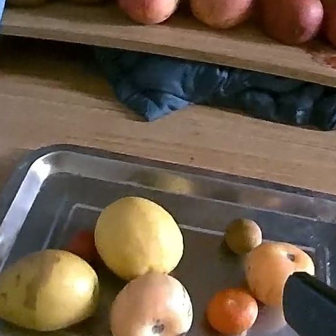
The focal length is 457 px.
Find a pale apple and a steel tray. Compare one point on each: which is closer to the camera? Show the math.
Pale apple: pixel (151, 312), depth ≈ 25.8 cm
Steel tray: pixel (35, 186), depth ≈ 37.2 cm
Compare the depths: 25.8 < 37.2
Closer: pale apple
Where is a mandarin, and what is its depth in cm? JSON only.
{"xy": [231, 310], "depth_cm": 27.9}
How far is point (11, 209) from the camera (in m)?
0.34
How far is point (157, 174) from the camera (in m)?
0.38
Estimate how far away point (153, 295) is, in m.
0.26
